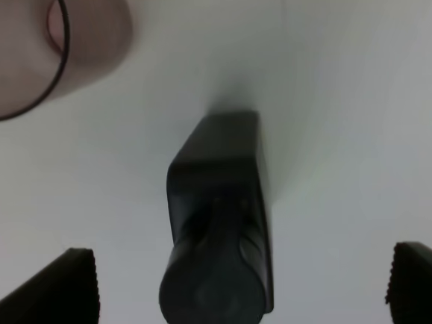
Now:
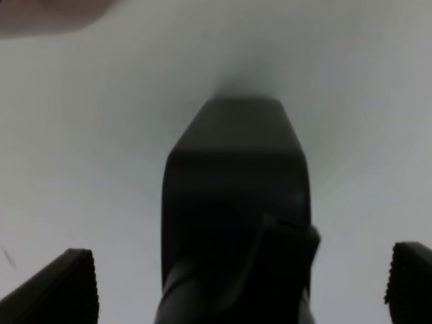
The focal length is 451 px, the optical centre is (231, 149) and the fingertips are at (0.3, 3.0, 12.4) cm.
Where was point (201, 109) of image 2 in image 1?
[196, 126]
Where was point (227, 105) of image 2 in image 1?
[217, 120]
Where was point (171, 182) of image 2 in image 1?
[172, 185]
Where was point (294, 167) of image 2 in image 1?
[249, 165]
